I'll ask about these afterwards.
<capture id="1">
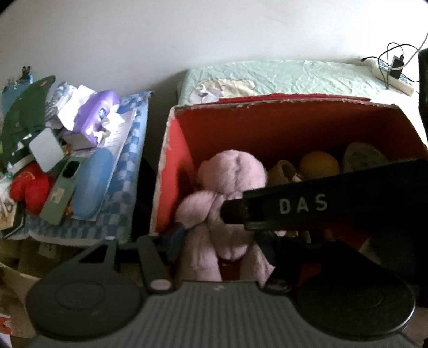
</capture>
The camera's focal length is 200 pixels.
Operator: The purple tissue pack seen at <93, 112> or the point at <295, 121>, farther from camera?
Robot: purple tissue pack seen at <93, 112>
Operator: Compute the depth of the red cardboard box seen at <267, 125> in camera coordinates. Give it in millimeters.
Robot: 209
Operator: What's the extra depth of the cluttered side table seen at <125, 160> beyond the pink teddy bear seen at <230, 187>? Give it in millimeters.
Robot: 183
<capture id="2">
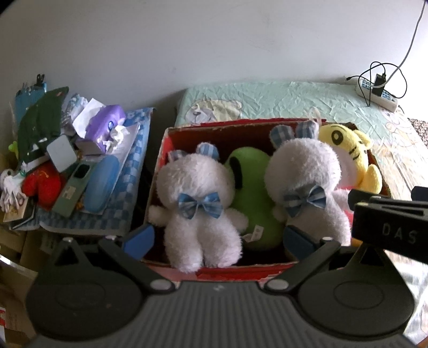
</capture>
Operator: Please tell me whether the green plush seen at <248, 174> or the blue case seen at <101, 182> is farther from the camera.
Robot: blue case
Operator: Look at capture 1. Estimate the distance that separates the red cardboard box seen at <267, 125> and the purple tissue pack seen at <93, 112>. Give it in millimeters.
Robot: 396
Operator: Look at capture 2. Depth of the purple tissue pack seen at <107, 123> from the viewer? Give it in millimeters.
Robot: 472
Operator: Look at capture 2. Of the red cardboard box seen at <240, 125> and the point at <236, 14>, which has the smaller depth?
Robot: red cardboard box seen at <240, 125>
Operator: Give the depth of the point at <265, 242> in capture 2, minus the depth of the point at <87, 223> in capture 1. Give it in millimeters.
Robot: -102
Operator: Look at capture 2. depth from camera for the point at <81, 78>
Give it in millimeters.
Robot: 530
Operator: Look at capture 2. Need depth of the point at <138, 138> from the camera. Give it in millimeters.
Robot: 493
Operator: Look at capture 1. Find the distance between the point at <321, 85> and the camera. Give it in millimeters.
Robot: 404
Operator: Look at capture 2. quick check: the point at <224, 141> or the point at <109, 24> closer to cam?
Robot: point at <224, 141>
